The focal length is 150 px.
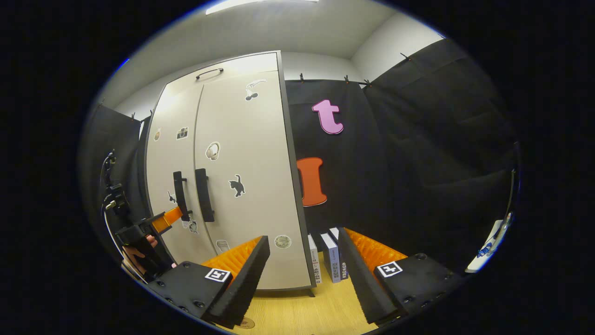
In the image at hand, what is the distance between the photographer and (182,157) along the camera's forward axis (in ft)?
1.08

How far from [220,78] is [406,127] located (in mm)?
1061

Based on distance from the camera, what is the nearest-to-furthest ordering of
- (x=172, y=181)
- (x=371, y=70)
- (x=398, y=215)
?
1. (x=172, y=181)
2. (x=398, y=215)
3. (x=371, y=70)

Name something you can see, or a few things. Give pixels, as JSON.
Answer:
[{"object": "wooden table", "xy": [307, 311]}]

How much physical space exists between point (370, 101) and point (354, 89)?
0.559 ft

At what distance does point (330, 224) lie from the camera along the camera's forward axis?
910 mm

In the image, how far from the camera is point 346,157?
0.92m

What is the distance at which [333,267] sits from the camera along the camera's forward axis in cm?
54.8

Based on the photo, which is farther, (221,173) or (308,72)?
(308,72)

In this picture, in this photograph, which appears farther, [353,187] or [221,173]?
[353,187]

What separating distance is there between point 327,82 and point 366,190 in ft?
3.15

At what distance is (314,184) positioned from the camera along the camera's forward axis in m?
0.90

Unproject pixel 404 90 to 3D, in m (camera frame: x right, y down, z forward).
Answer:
(0.707, -0.605, 0.661)

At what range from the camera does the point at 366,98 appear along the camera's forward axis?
38.09 inches

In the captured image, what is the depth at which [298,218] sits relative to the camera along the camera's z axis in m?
0.36

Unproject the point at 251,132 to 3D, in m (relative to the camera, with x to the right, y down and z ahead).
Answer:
(-0.121, -0.111, 0.356)

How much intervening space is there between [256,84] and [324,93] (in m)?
0.73

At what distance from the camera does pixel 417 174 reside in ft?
2.42
